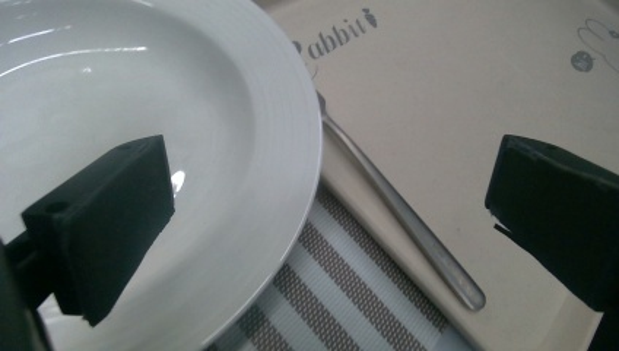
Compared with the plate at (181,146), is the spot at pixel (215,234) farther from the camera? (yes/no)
no
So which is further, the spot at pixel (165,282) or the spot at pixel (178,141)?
The spot at pixel (178,141) sits farther back.
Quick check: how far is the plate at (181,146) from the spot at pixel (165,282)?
7.0 centimeters
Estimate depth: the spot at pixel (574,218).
It's 6.5 centimeters away.
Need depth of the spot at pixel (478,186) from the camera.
Approximately 19.3 centimeters.
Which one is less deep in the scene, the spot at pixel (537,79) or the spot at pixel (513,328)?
The closer one is the spot at pixel (513,328).
